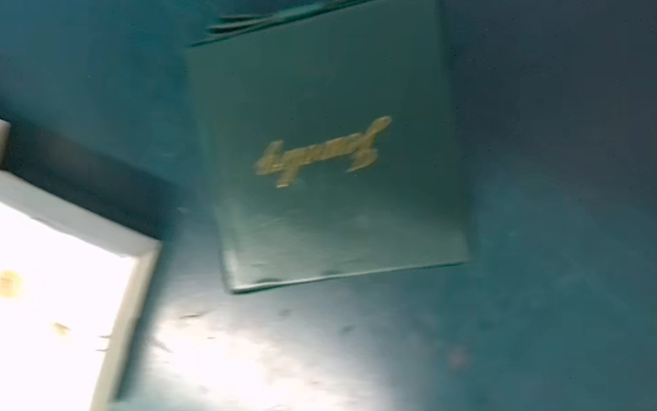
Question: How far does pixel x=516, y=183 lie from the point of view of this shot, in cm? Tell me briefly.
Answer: Roughly 18.9cm from the viewpoint.

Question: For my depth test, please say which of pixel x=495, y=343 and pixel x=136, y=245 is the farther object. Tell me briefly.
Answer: Probably pixel x=495, y=343.

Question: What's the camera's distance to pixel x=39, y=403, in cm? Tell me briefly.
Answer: Around 16.5cm.

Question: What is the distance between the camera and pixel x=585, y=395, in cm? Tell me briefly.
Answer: Somewhere near 19.8cm.

